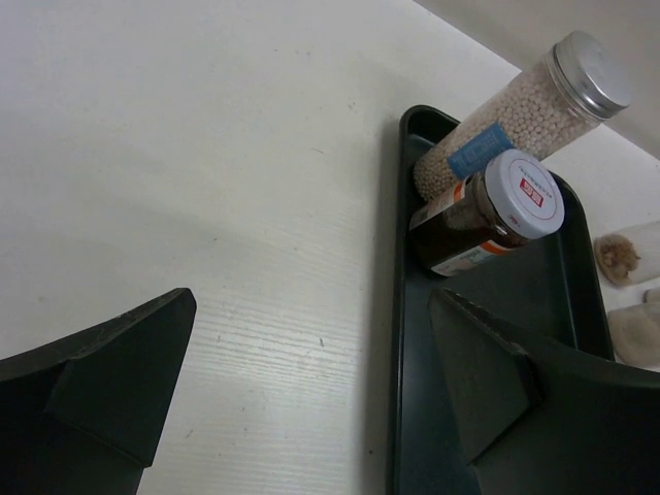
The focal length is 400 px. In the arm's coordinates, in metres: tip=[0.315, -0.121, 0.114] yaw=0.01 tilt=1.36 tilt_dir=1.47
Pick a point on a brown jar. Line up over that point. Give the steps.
Brown jar: at (505, 206)
Where the gripper would land: (229, 351)
Gap right in the picture ≈ 0.136 m
Gap up in the picture ≈ 0.084 m
Picture right, in the arm's axes = (cos(yaw), sin(yaw)) = (cos(0.01), sin(0.01)) = (1.000, 0.010)
Picture up, in the arm's axes = (-sin(yaw), cos(yaw)) = (-0.010, 1.000)
Move = gap right × picture right + gap up × picture up = 0.136 × (1.000, 0.010) + 0.084 × (-0.010, 1.000) = (0.135, 0.085) m
Target = tip + move = (0.315, -0.121) + (0.135, 0.085) = (0.450, -0.036) m
Distance to move = √(0.135² + 0.085²) = 0.160 m
Lined up before the move (within 0.02 m)? 0.160 ≥ 0.02, so no
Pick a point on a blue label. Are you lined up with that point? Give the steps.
Blue label: at (491, 141)
Where the gripper would land: (229, 351)
Gap right in the picture ≈ 0.145 m
Gap up in the picture ≈ 0.145 m
Picture right, in the arm's axes = (cos(yaw), sin(yaw)) = (cos(0.01), sin(0.01)) = (1.000, 0.010)
Picture up, in the arm's axes = (-sin(yaw), cos(yaw)) = (-0.010, 1.000)
Move = gap right × picture right + gap up × picture up = 0.145 × (1.000, 0.010) + 0.145 × (-0.010, 1.000) = (0.144, 0.146) m
Target = tip + move = (0.315, -0.121) + (0.144, 0.146) = (0.459, 0.025) m
Distance to move = √(0.144² + 0.146²) = 0.205 m
Lined up (within 0.02 m)? 0.205 ≥ 0.02, so no
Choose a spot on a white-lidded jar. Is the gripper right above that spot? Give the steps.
White-lidded jar: at (575, 88)
Where the gripper would land: (229, 351)
Gap right in the picture ≈ 0.147 m
Gap up in the picture ≈ 0.140 m
Picture right, in the arm's axes = (cos(yaw), sin(yaw)) = (cos(0.01), sin(0.01)) = (1.000, 0.010)
Picture up, in the arm's axes = (-sin(yaw), cos(yaw)) = (-0.010, 1.000)
Move = gap right × picture right + gap up × picture up = 0.147 × (1.000, 0.010) + 0.140 × (-0.010, 1.000) = (0.146, 0.141) m
Target = tip + move = (0.315, -0.121) + (0.146, 0.141) = (0.461, 0.020) m
Distance to move = √(0.146² + 0.141²) = 0.203 m
Lined up (within 0.02 m)? 0.203 ≥ 0.02, so no
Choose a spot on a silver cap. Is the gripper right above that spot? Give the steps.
Silver cap: at (599, 87)
Where the gripper would land: (229, 351)
Gap right in the picture ≈ 0.156 m
Gap up in the picture ≈ 0.137 m
Picture right, in the arm's axes = (cos(yaw), sin(yaw)) = (cos(0.01), sin(0.01)) = (1.000, 0.010)
Picture up, in the arm's axes = (-sin(yaw), cos(yaw)) = (-0.010, 1.000)
Move = gap right × picture right + gap up × picture up = 0.156 × (1.000, 0.010) + 0.137 × (-0.010, 1.000) = (0.155, 0.139) m
Target = tip + move = (0.315, -0.121) + (0.155, 0.139) = (0.470, 0.018) m
Distance to move = √(0.155² + 0.139²) = 0.208 m
Lined up (within 0.02 m)? 0.208 ≥ 0.02, so no
